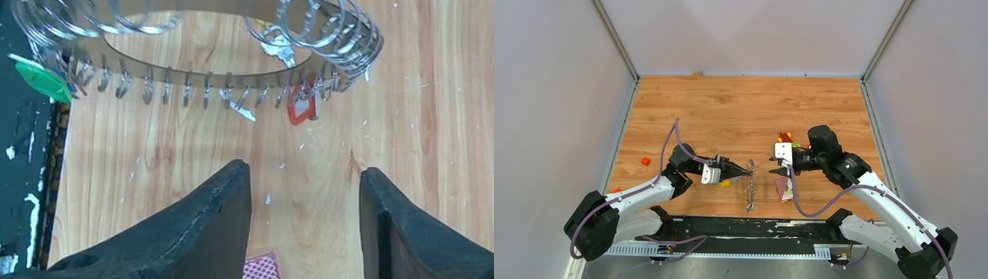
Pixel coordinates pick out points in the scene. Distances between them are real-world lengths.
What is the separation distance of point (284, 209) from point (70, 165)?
14.6 centimetres

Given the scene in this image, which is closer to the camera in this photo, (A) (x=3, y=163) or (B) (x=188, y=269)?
(B) (x=188, y=269)

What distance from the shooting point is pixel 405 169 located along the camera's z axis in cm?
36.8

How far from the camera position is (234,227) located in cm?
12.5

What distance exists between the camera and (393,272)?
0.077 metres

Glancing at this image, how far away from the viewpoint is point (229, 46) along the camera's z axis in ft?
1.203

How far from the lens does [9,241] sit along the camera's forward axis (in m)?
0.329

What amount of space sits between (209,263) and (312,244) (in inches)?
10.29

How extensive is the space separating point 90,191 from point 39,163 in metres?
0.036

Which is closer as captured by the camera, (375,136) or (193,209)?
(193,209)

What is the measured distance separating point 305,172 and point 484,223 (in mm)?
153

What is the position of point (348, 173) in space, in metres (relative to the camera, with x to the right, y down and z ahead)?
(0.078, 0.026, 0.362)

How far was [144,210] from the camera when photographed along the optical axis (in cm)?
34.0

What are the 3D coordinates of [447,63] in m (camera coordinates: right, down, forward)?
(0.170, -0.064, 0.389)

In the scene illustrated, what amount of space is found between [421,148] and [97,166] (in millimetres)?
239

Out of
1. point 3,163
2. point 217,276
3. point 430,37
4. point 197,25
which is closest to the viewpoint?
point 217,276

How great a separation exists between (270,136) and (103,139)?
4.49 inches

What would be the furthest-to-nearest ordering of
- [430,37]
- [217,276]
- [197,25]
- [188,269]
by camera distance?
[430,37]
[197,25]
[217,276]
[188,269]

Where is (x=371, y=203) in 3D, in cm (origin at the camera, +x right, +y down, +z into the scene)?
(2.9, 1.5, 11.1)

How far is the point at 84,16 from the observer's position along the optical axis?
0.516ft

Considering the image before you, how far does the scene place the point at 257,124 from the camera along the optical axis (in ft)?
1.179

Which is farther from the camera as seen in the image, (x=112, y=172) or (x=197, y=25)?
(x=197, y=25)

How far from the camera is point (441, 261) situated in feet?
0.232
